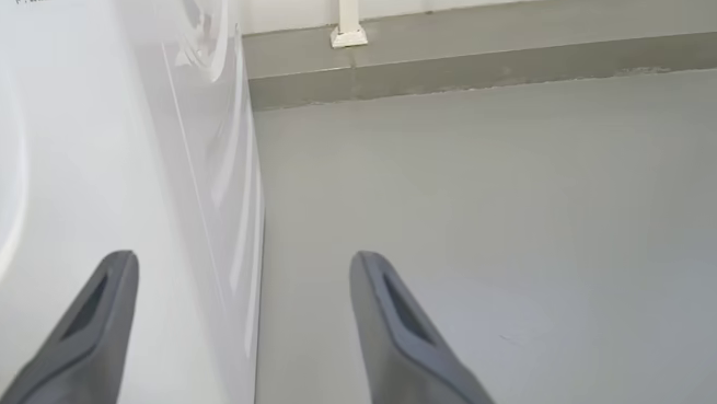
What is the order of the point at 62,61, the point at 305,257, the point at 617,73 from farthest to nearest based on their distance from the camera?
the point at 617,73
the point at 305,257
the point at 62,61

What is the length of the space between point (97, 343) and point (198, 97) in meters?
0.308

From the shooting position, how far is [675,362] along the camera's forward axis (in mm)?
602

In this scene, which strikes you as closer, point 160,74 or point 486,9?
point 160,74

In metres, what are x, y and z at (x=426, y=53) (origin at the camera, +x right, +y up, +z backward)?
(0.125, 0.273, -1.030)

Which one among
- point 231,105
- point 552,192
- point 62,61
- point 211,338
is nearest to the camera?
point 62,61

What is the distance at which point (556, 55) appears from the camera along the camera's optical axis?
1034 millimetres

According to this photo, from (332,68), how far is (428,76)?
0.572ft

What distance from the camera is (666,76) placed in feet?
3.478

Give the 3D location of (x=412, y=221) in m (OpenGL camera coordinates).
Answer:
(0.073, -0.027, -0.775)

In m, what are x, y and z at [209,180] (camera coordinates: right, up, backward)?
(-0.104, 0.015, -0.376)

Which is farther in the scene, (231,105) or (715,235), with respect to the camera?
(715,235)

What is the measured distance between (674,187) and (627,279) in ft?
0.665

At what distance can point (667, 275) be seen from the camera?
0.694m

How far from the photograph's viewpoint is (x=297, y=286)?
0.681 m

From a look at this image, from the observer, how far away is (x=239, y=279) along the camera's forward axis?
0.485 m

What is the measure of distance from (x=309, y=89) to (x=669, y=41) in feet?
2.028

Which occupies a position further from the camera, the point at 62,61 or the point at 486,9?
the point at 486,9

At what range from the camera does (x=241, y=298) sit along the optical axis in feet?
1.628

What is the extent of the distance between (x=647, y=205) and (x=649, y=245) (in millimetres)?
80

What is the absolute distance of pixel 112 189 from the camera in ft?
0.901

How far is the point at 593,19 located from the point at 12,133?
1096 millimetres

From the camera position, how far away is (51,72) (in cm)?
23.0
